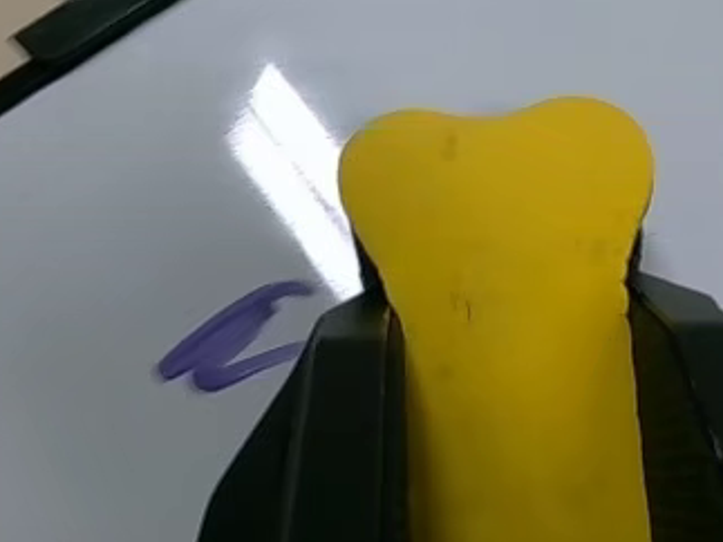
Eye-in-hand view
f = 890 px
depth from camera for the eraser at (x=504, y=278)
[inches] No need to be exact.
Approximately 4 in.
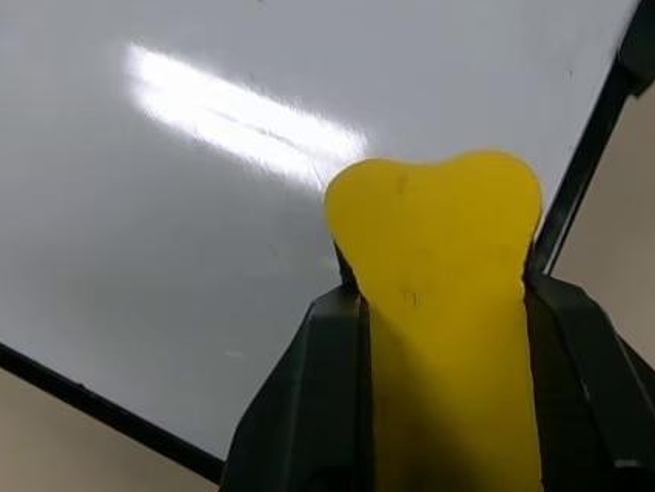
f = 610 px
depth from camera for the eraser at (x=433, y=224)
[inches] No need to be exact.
Approximately 4 in.
